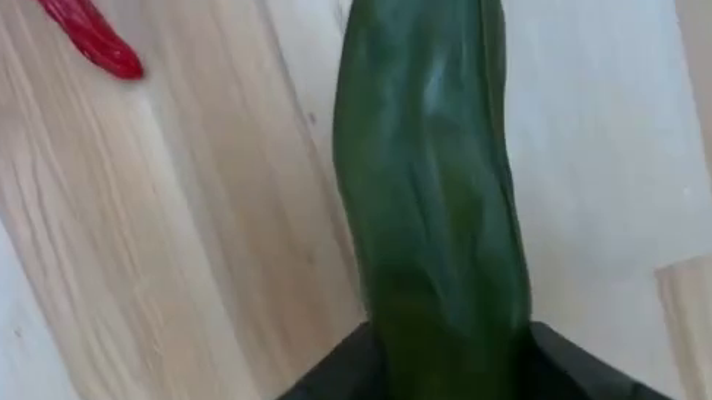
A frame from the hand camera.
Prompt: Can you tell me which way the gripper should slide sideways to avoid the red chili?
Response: right

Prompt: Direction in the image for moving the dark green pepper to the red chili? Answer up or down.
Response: up

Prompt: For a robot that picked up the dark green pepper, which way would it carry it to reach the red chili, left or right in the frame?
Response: left

